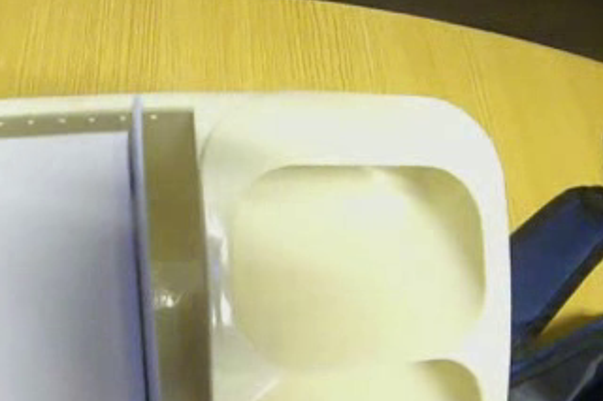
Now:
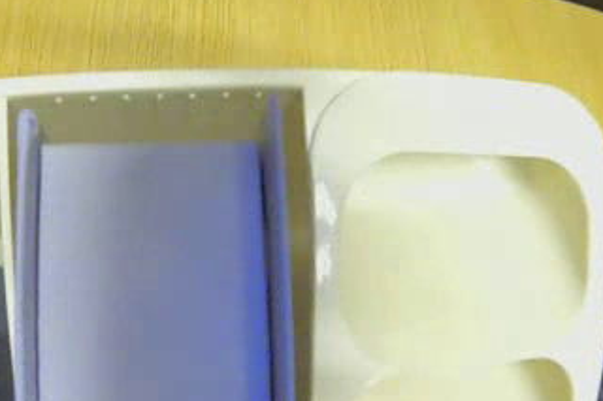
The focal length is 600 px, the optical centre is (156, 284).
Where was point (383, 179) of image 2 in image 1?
[275, 191]
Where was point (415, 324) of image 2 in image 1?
[313, 329]
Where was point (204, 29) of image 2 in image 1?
[127, 68]
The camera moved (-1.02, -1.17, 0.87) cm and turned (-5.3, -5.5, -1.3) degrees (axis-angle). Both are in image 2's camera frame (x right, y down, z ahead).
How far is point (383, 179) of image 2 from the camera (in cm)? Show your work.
In image 1: (275, 191)
Lens distortion: too large to triangulate
Depth: about 15.0 cm
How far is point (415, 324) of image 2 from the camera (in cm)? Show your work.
In image 1: (313, 329)
Lens distortion: too large to triangulate
Depth: about 15.1 cm
